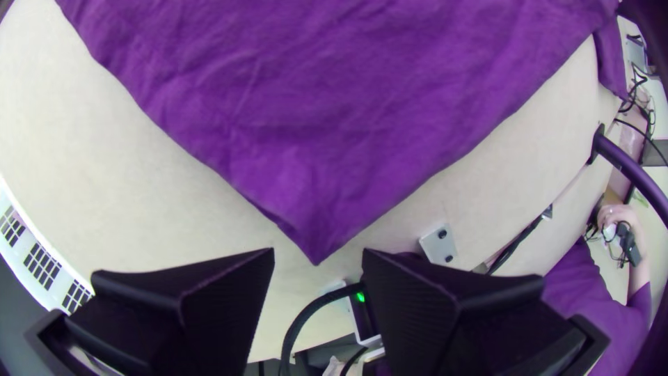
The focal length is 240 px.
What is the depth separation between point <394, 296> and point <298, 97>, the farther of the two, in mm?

24 mm

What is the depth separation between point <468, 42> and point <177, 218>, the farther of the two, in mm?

38 mm

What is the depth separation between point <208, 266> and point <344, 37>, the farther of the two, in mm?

21 mm

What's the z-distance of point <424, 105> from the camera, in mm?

109 mm

